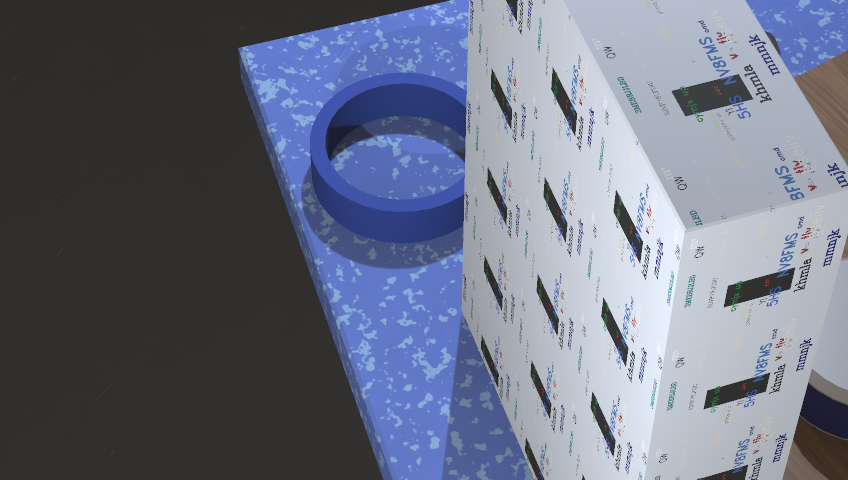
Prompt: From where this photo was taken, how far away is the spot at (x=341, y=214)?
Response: Depth: 95.7 cm.

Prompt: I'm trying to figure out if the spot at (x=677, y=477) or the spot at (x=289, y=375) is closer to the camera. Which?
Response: The closer one is the spot at (x=677, y=477).

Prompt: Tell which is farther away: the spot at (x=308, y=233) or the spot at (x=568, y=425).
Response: The spot at (x=308, y=233) is more distant.

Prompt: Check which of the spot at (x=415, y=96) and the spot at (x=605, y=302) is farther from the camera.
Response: The spot at (x=415, y=96) lies farther out.

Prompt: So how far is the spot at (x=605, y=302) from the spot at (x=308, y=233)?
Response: roughly 29.5 cm

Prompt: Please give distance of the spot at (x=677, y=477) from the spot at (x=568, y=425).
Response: roughly 8.6 cm

